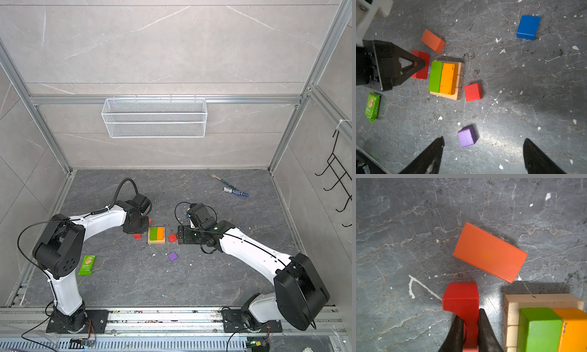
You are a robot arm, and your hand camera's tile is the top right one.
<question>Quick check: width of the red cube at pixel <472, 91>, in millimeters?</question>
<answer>33 millimeters.</answer>
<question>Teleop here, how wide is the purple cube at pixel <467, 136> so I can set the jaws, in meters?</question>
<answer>0.034 meters.</answer>
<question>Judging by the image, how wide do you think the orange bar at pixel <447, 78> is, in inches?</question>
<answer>1.2 inches.</answer>
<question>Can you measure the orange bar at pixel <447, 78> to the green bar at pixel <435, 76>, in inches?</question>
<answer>1.2 inches.</answer>
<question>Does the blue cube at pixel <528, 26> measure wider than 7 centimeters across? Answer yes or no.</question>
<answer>No.</answer>
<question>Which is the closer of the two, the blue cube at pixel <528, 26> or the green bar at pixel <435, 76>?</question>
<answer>The blue cube.</answer>
